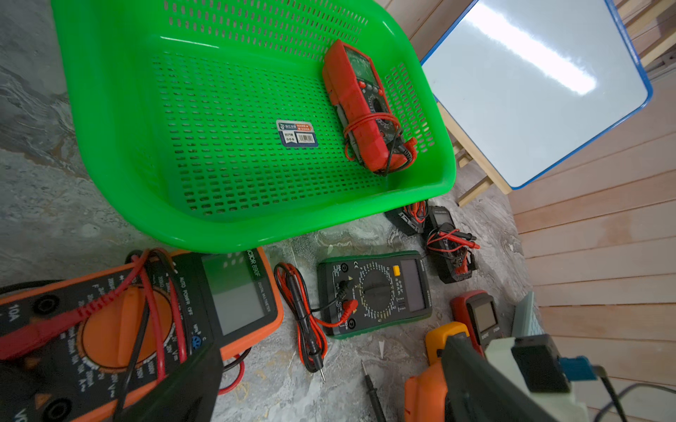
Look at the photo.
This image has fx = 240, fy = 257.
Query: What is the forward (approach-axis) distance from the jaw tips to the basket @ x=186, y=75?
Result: ~21.9 cm
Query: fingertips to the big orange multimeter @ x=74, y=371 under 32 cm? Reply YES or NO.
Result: YES
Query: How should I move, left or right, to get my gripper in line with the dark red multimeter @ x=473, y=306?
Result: right
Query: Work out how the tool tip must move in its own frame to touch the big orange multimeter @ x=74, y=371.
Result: 13.4 cm left; 3.5 cm down; 1.3 cm forward
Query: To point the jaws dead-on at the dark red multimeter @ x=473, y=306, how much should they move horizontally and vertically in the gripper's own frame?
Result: 21.2 cm right; 18.8 cm down
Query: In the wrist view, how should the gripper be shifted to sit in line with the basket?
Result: 15.1 cm left; 9.9 cm up
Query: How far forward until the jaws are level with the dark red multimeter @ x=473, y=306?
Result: ~19.8 cm
